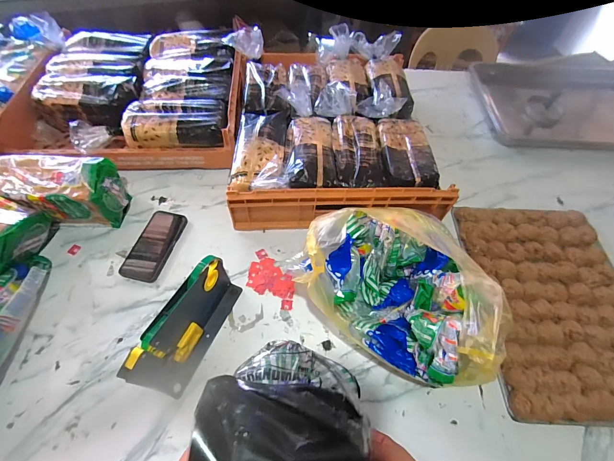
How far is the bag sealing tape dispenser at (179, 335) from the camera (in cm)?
51.3
